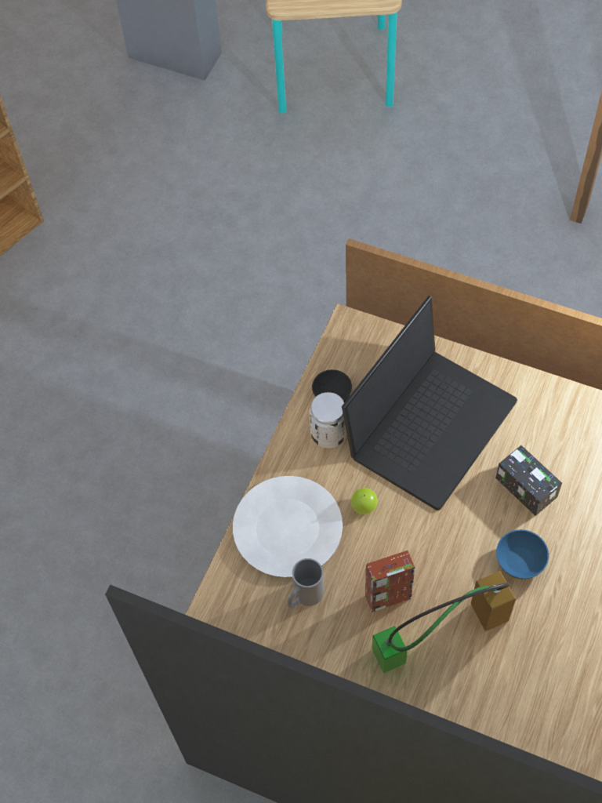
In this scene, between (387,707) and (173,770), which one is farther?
(173,770)

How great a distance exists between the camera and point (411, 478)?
9.332 ft

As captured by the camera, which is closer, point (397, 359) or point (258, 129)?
point (397, 359)

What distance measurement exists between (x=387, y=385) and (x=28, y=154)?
6.746 feet

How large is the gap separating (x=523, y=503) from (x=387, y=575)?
43.9 centimetres

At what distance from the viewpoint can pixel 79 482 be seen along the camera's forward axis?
369.4 cm

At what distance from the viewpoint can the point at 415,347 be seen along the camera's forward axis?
288.7cm

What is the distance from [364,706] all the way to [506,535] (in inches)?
29.41

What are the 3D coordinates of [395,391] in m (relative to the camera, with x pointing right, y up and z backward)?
(0.222, 0.023, -2.907)

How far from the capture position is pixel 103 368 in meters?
3.89

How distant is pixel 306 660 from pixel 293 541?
0.28 m

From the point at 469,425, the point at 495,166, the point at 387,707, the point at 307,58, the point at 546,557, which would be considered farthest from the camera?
the point at 307,58

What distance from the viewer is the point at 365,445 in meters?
2.89

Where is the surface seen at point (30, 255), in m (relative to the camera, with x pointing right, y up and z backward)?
(-0.902, 0.487, -4.119)

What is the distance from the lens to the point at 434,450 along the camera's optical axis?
2878mm

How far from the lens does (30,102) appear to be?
14.627 ft

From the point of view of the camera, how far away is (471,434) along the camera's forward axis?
289.5 cm
